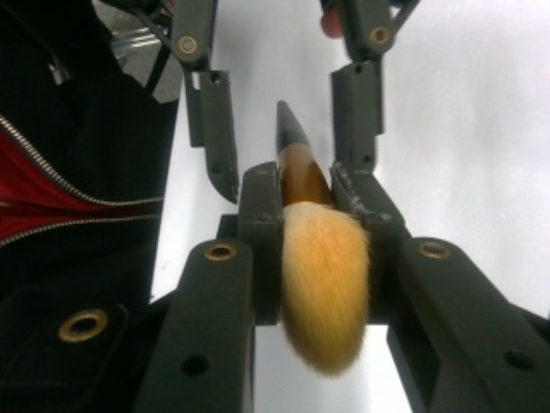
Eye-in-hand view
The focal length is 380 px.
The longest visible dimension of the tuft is 0.035 meters.
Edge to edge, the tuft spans 0.018 meters.
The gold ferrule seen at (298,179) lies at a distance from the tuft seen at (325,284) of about 0.037 meters.
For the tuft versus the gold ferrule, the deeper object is the gold ferrule.
